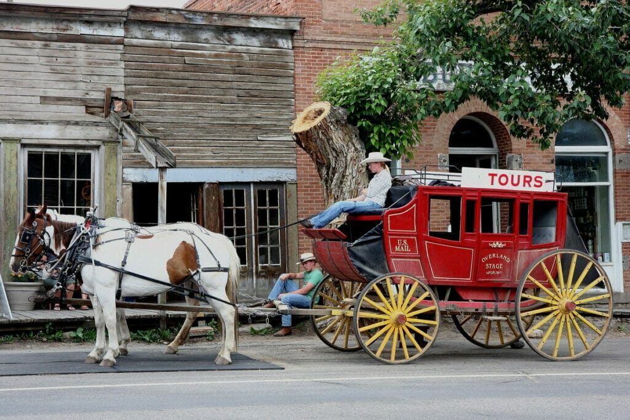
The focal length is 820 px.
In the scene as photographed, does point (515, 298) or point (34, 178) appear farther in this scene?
point (34, 178)

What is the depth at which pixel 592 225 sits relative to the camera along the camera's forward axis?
18.1 metres

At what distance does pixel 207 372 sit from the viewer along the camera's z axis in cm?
919

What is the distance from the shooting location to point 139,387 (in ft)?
26.5

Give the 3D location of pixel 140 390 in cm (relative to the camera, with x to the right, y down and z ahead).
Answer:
(-167, 173, 788)

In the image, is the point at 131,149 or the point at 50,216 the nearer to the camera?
the point at 50,216

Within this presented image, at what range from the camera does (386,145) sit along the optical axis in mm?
13906

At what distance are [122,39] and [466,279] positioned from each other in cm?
791

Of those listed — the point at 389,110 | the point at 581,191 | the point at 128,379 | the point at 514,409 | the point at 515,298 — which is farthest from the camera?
the point at 581,191

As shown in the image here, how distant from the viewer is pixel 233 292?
34.0 feet

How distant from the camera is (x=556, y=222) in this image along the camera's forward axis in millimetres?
10945

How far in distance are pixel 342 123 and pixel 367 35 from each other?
3.75 metres

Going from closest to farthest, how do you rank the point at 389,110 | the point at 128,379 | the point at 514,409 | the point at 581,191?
the point at 514,409 < the point at 128,379 < the point at 389,110 < the point at 581,191

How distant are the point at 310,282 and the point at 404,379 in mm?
3395

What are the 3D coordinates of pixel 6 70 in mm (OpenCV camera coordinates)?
(-5267, -2379, 14023)

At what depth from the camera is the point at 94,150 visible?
47.9 feet

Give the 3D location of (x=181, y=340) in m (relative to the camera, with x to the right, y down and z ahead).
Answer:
(-1.79, 1.74, 11.02)

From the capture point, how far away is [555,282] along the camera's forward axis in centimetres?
1071

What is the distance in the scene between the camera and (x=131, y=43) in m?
14.8

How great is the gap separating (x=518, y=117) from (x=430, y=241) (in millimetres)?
3922

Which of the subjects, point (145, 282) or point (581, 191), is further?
point (581, 191)

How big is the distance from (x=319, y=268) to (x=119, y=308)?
3.96 meters

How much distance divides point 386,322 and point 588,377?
2357 mm
